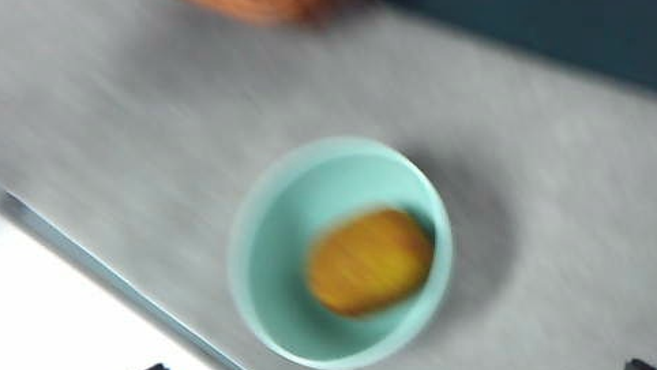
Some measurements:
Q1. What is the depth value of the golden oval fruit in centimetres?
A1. 31.7 cm from the camera.

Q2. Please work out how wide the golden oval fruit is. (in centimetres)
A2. Maybe 6.8 cm.

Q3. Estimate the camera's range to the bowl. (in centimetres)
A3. The bowl sits about 34.4 cm away.

